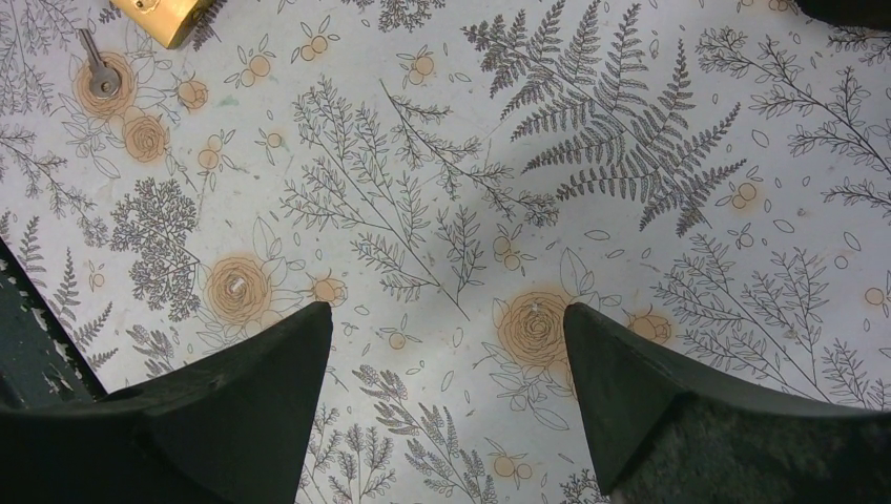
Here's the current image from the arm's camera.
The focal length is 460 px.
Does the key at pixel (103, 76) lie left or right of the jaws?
Left
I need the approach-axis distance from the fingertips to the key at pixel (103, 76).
17.0 centimeters
